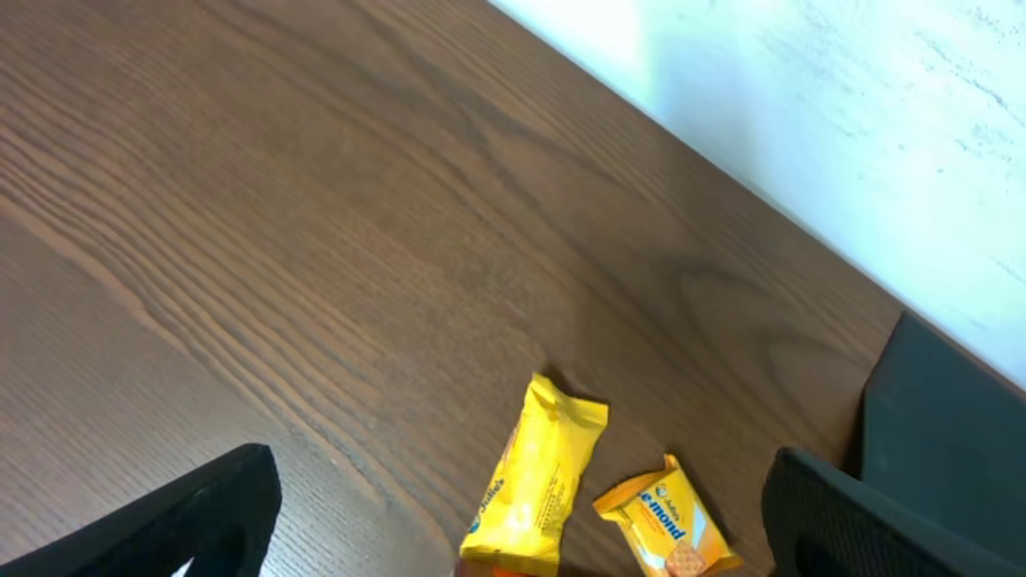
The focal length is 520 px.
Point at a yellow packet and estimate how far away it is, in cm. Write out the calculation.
Pixel: (510, 542)
Edges: (497, 465), (572, 497)
Size in the image = √((572 - 497)² + (497 - 465)²) = 82 px
Physical size ≈ 5.0 cm
Distance from the camera = focal length × physical size / size in the image = 520 × 5.0 / 82 = 31.7 cm
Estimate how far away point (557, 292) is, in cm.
37.9
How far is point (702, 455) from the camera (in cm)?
36.3
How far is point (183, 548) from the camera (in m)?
0.070
